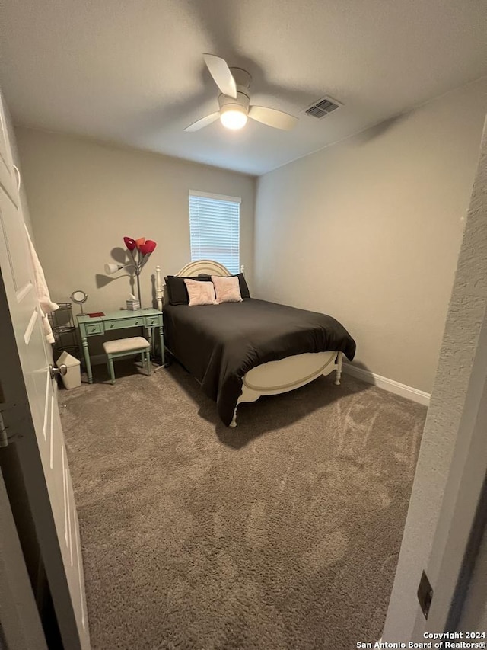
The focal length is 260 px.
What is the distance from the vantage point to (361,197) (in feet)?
8.79

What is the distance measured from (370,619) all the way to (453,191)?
270cm

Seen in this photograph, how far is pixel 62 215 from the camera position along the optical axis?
2.85m

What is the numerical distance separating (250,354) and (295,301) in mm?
1883

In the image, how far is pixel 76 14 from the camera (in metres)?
1.36

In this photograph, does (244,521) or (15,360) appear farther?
(244,521)

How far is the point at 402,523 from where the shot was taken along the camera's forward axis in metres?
1.37

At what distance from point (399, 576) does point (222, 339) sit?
1.62 metres

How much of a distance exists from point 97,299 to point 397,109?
3.59 meters

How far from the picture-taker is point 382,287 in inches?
103

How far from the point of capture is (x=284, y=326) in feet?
7.56

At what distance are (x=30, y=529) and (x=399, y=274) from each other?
2877 millimetres

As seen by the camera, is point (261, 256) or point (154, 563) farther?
point (261, 256)

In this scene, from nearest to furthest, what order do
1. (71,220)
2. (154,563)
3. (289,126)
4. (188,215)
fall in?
(154,563)
(289,126)
(71,220)
(188,215)

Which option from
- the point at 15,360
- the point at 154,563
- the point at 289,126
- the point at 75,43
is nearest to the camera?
the point at 15,360

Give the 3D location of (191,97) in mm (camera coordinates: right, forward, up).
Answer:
(-412, 2047, 1797)

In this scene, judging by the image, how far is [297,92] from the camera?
1985mm

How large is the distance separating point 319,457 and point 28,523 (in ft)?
5.38

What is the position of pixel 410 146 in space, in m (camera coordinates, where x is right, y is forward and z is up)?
(1.45, 2.25, 1.55)

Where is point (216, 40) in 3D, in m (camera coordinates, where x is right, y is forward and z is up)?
(-0.16, 1.52, 1.66)

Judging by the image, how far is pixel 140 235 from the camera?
3324 millimetres

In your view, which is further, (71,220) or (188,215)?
(188,215)

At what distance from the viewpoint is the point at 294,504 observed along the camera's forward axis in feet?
4.74
